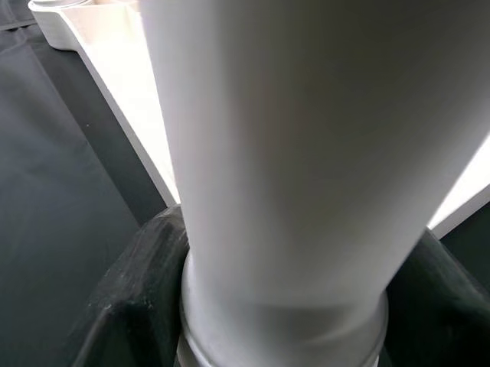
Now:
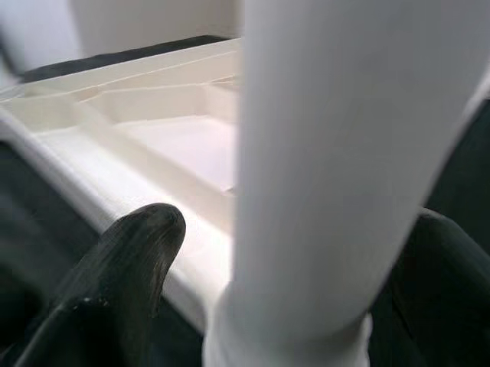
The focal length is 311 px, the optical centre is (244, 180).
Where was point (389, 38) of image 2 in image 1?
out of view
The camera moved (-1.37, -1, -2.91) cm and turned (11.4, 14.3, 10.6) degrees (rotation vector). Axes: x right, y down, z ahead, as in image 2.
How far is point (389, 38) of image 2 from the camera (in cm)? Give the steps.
Same point in image 1: out of view, so can't triangulate
Depth by eye ~ 4.7 cm
